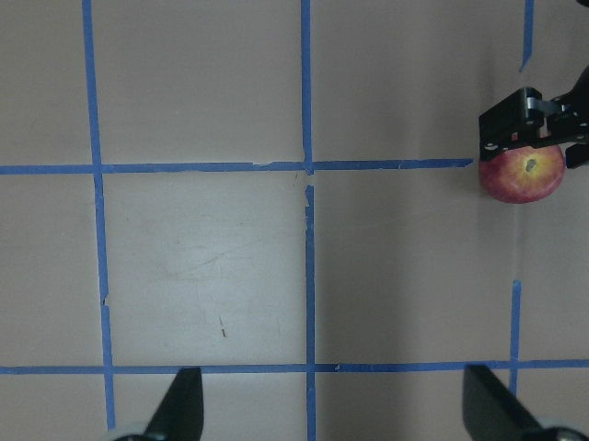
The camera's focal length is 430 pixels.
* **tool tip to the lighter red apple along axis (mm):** 269
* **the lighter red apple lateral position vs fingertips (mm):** 206 right
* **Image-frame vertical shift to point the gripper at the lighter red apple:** up
